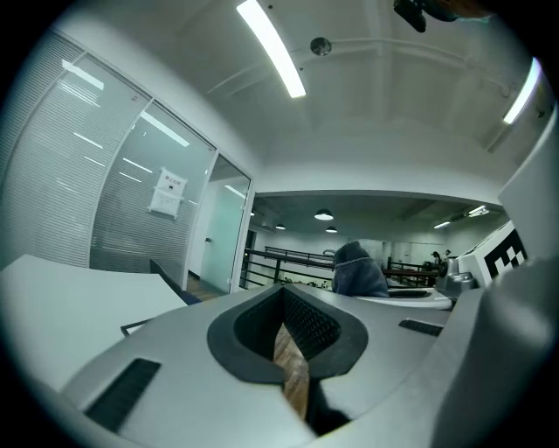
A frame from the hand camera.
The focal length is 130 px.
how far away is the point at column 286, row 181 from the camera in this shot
2.638 m

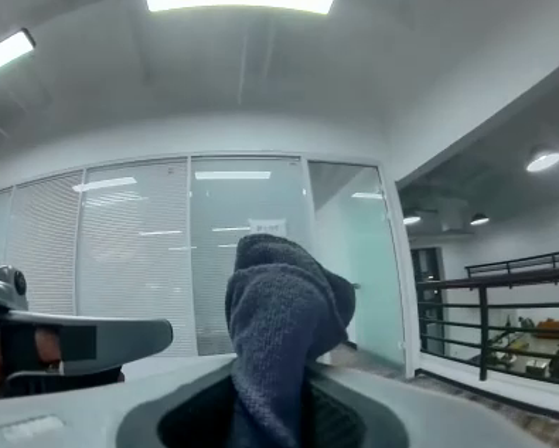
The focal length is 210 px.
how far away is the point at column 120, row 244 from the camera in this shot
1.673 m

